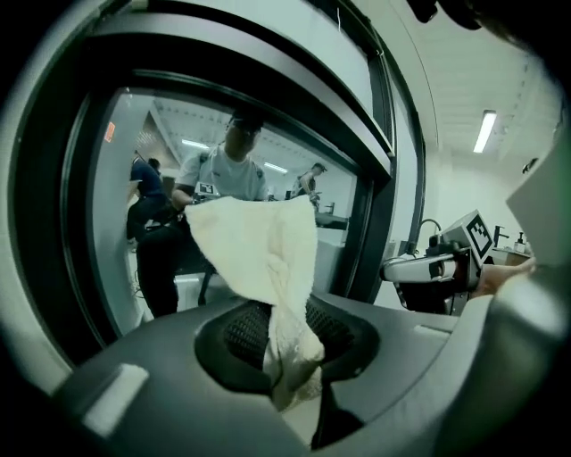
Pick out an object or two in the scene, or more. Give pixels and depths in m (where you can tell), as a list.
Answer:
- glass [151, 232]
- cloth [258, 258]: 0.089 m

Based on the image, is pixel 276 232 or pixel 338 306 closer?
pixel 338 306

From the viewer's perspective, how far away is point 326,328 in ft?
0.226

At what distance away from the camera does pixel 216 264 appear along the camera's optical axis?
3.13 inches

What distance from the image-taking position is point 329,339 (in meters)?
0.066

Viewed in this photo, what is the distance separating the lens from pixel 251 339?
0.074m

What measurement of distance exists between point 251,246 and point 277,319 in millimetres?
54

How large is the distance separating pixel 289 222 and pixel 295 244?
0.016 meters

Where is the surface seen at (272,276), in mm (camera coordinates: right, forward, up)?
(-9, 88, -34)

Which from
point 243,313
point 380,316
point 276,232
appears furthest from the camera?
point 276,232

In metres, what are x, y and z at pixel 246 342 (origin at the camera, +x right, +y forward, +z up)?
(-0.025, 0.070, -0.076)

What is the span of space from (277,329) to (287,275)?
41mm

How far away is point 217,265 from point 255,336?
0.057 meters

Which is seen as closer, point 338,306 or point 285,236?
point 338,306

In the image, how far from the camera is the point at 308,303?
8.5 centimetres

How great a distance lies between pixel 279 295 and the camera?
8.4 cm

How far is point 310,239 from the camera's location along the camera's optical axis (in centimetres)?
9.4

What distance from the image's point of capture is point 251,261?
0.087 meters
